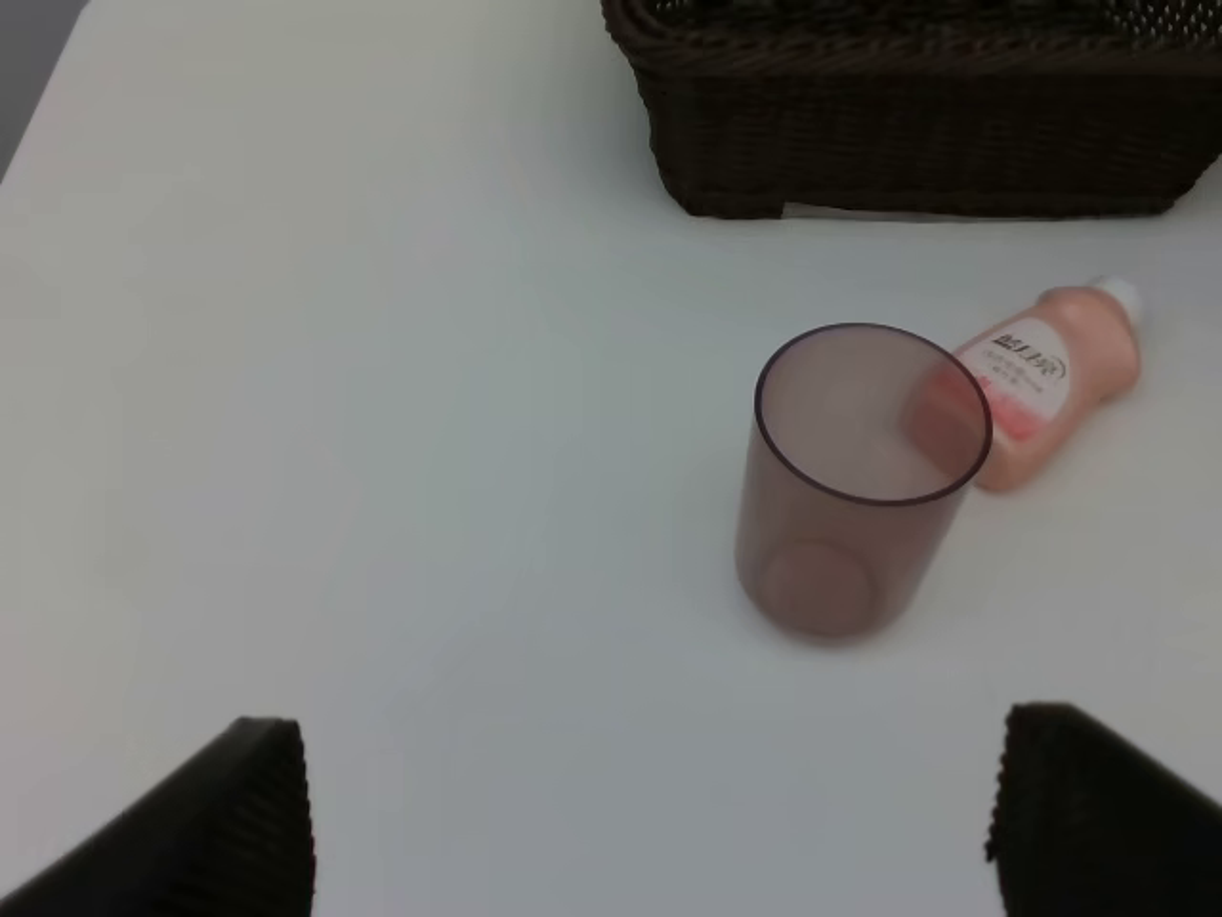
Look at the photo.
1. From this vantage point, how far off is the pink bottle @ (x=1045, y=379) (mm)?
roughly 422 millimeters
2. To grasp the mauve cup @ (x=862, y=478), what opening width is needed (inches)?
roughly 2.5 inches
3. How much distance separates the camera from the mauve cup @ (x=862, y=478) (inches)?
roughly 15.1 inches
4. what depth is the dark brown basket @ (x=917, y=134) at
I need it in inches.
roughly 18.9 inches
